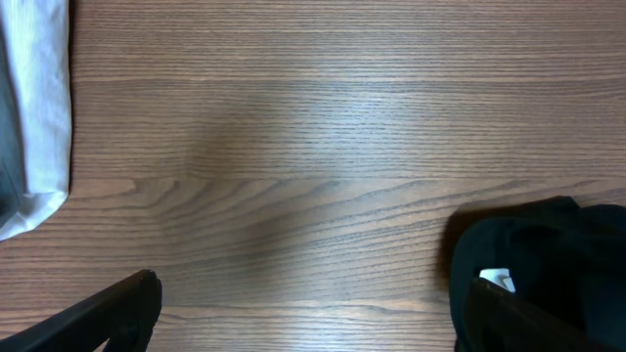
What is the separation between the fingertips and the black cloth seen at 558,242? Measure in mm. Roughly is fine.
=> 313 millimeters
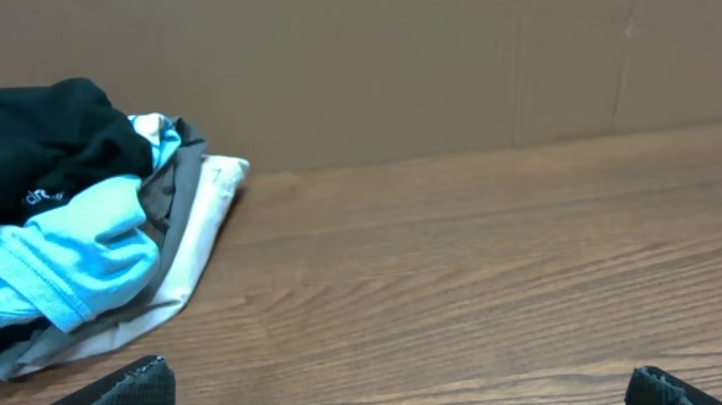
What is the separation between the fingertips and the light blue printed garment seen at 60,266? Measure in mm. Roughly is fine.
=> 303 millimeters
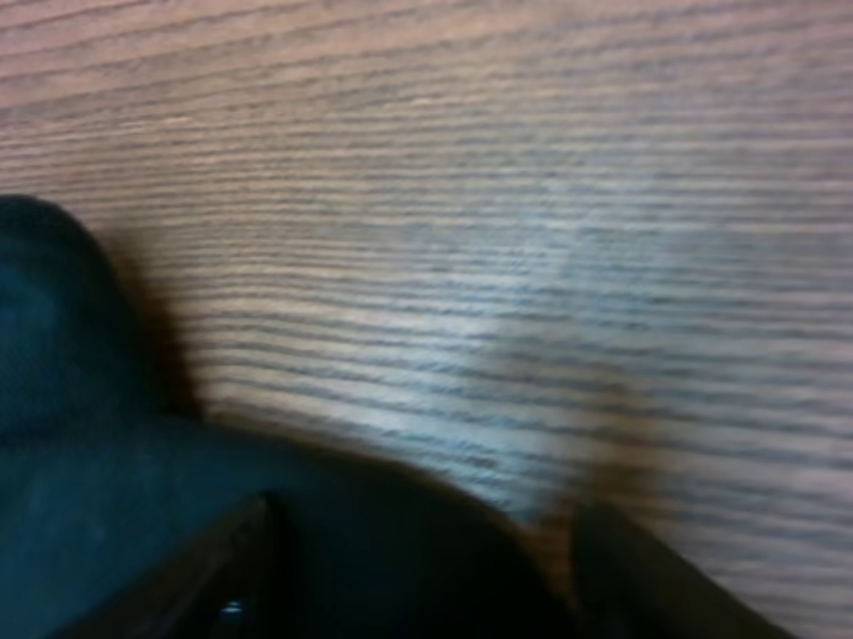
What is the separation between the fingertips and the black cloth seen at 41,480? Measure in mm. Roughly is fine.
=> 64 millimeters
